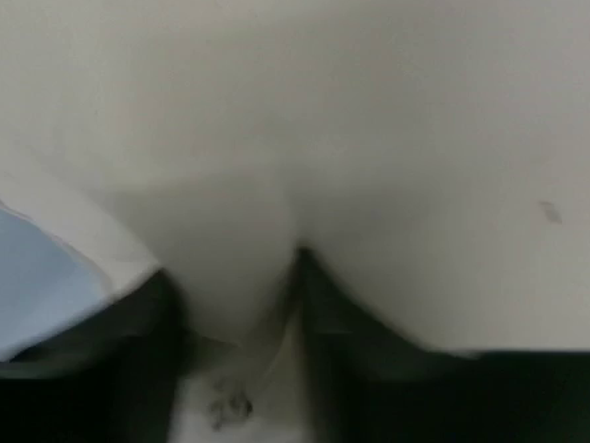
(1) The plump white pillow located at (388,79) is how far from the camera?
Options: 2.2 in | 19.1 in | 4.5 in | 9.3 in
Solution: 4.5 in
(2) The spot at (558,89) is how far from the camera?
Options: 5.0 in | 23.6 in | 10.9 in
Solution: 5.0 in
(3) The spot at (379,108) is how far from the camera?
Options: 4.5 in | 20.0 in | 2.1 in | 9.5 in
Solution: 4.5 in
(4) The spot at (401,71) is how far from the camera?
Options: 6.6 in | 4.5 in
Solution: 4.5 in
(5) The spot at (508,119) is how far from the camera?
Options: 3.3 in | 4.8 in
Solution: 4.8 in
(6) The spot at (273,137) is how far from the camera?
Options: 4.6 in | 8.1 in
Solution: 4.6 in
